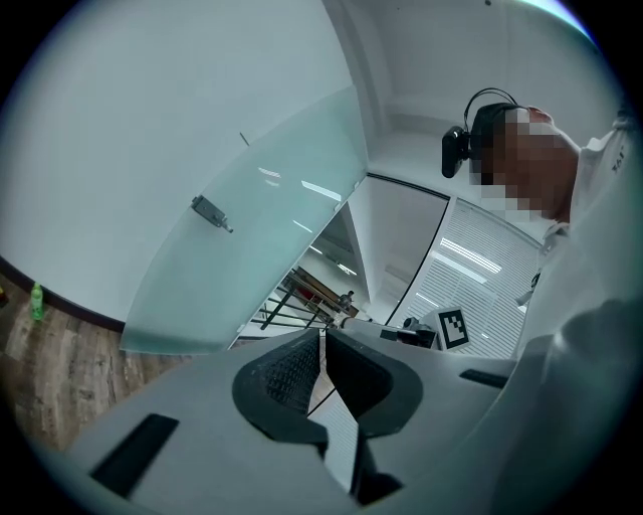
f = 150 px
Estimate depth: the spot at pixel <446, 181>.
115.8 cm
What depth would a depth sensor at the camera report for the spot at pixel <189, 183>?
48.4 cm
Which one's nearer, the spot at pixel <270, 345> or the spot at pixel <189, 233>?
the spot at pixel <270, 345>
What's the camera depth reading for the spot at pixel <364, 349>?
7.5 cm
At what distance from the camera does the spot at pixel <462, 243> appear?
92.6 cm
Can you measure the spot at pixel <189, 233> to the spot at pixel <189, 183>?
22.9 cm
